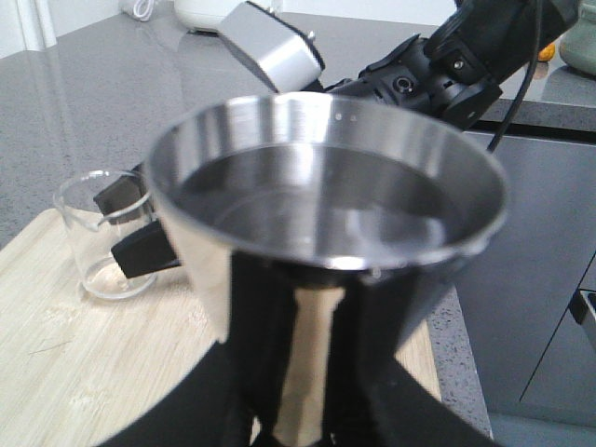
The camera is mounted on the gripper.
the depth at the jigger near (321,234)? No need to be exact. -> approximately 5 inches
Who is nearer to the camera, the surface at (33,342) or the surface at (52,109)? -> the surface at (33,342)
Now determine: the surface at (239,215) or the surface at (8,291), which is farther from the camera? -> the surface at (8,291)
